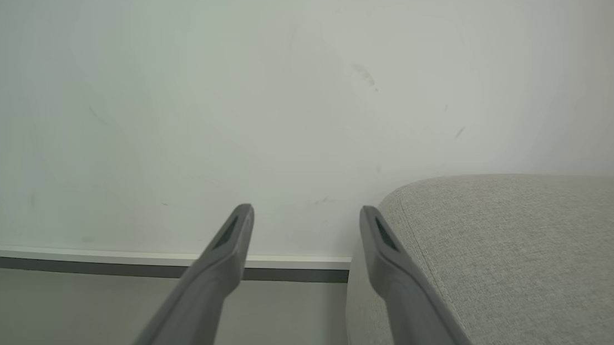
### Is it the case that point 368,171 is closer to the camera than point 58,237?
yes

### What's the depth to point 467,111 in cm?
41.1

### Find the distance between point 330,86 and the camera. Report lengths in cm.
40.2

